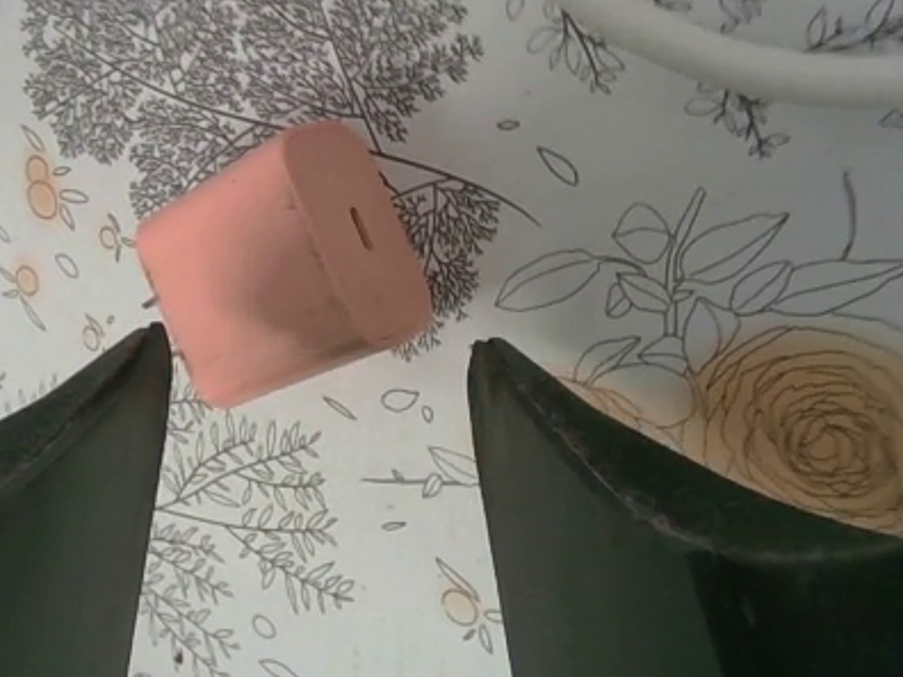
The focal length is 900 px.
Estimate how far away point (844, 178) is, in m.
0.129
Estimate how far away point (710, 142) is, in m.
0.138
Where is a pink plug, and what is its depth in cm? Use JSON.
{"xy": [286, 276], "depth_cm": 15.4}
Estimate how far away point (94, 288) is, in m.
0.224
